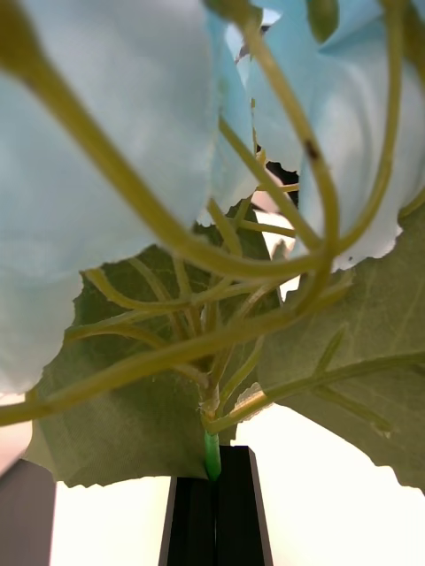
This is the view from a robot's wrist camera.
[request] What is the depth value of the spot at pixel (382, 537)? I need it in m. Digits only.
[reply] 0.289
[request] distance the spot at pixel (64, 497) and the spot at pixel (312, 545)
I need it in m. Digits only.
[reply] 0.499
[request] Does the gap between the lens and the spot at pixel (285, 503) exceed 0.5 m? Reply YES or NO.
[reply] NO
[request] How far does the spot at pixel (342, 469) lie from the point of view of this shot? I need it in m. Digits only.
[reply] 0.348
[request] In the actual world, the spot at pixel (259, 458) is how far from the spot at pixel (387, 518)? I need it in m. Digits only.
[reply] 0.154
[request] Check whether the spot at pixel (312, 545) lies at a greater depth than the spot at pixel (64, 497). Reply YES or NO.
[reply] NO
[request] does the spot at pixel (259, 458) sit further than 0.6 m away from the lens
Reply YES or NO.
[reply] NO
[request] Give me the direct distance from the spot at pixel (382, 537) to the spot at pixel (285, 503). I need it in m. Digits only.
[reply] 0.099
